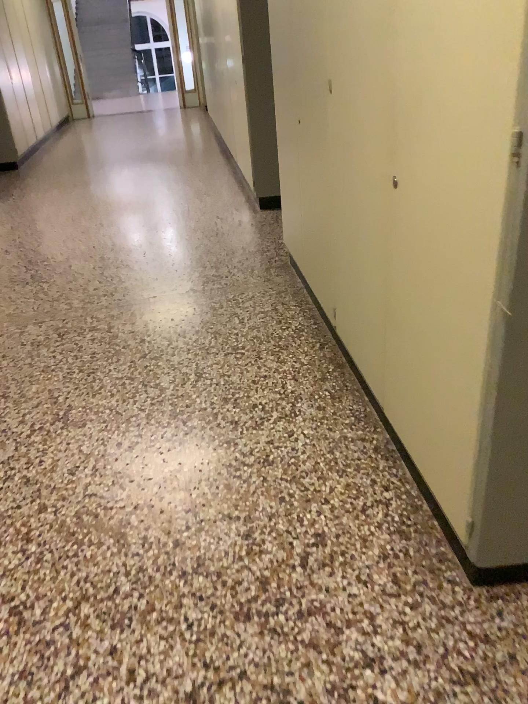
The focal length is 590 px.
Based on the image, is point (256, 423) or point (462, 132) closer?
point (462, 132)

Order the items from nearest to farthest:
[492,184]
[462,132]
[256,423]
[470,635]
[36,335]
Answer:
[492,184] < [462,132] < [470,635] < [256,423] < [36,335]

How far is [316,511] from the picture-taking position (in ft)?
6.13

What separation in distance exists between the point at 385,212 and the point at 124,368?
61.3 inches

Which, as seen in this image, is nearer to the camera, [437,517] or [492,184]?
[492,184]

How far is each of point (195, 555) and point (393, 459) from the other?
29.9 inches

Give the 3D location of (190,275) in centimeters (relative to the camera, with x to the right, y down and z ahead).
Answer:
(-47, -45, 381)

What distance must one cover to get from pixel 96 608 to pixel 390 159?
1492 mm

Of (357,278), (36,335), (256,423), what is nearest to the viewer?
(357,278)

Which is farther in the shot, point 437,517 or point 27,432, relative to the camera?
point 27,432

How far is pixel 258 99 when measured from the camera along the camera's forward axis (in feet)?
11.5

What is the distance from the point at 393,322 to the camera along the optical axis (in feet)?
5.95

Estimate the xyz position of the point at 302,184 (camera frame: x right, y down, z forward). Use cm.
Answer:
(19, -75, 275)

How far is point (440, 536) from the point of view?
1724 millimetres

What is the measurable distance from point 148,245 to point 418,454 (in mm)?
3144

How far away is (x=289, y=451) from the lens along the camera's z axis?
215 cm

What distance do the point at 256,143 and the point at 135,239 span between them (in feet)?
4.41

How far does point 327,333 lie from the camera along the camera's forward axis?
9.48 feet

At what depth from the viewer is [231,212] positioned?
4.89 meters

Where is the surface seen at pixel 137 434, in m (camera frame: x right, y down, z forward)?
(-0.50, 0.36, 2.32)

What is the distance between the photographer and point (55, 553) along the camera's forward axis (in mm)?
1812

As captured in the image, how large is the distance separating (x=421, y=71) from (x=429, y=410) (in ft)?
2.81

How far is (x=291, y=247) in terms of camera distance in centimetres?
315
